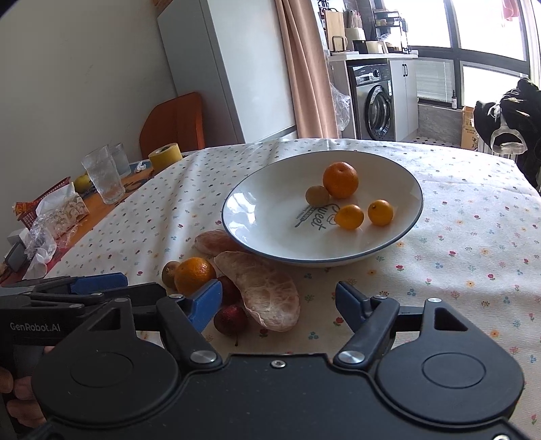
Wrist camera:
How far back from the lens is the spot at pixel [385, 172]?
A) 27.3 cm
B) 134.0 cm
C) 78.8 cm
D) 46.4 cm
A) 27.3 cm
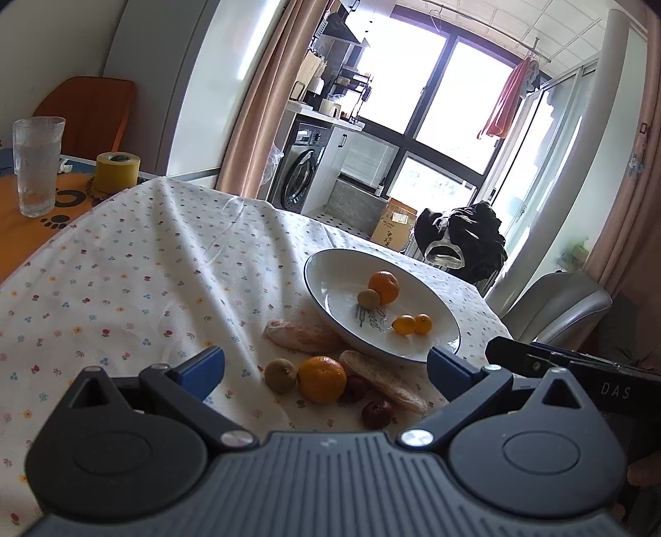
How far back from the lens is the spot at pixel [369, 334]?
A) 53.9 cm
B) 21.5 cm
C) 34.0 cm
C) 34.0 cm
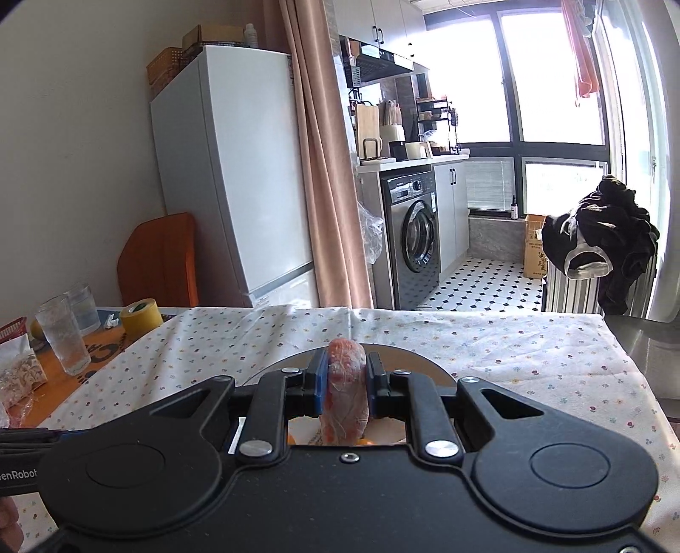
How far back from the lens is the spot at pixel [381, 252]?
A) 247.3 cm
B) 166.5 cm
B) 166.5 cm
